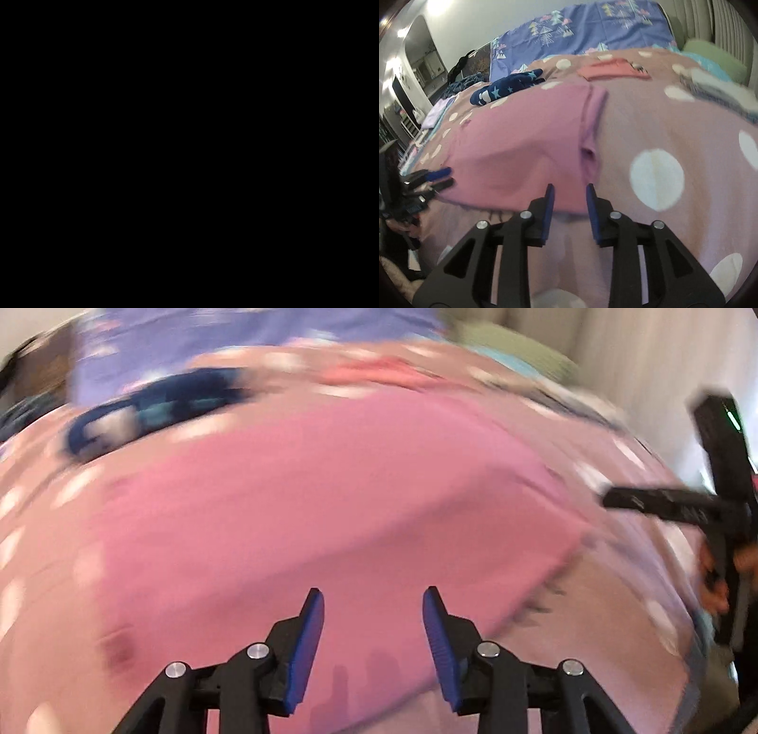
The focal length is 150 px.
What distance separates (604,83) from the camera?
308mm

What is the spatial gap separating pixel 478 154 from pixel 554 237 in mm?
233

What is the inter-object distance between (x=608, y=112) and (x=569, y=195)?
0.145 m

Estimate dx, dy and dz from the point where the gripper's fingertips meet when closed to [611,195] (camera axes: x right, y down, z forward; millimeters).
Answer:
(43, 10, 9)

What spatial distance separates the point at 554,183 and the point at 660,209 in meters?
0.119

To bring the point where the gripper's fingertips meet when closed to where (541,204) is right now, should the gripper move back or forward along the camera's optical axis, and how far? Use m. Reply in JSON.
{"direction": "back", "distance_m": 0.041}

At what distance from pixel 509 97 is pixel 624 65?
0.434 meters

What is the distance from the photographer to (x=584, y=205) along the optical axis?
0.456ft

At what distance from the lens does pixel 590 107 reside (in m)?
0.229

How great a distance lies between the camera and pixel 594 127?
207 mm

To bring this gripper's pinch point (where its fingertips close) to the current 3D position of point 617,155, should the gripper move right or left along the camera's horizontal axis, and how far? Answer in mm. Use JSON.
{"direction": "right", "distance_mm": 57}

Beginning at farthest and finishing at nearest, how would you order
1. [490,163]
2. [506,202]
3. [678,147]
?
[490,163] → [506,202] → [678,147]

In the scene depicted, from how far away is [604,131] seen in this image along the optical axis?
19.8 cm

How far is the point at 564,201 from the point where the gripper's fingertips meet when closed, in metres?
0.026

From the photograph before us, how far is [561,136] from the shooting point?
20.7cm

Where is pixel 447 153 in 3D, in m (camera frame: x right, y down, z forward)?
(-0.365, 0.011, 0.330)

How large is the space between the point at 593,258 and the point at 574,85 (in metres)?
0.326

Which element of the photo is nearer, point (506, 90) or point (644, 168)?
point (644, 168)

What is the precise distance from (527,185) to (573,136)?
0.296 feet

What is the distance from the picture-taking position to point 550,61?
2.136 feet

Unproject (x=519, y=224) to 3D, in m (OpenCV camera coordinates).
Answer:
(-0.026, 0.040, 0.067)

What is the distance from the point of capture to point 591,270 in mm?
93

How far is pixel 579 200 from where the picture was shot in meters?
0.144

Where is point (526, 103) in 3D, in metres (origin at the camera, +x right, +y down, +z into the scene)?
(-0.104, -0.113, 0.338)

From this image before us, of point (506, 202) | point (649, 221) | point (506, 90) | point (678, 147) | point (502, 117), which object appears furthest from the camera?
point (506, 90)

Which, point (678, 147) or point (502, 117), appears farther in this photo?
point (502, 117)

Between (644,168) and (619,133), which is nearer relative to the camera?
(644,168)
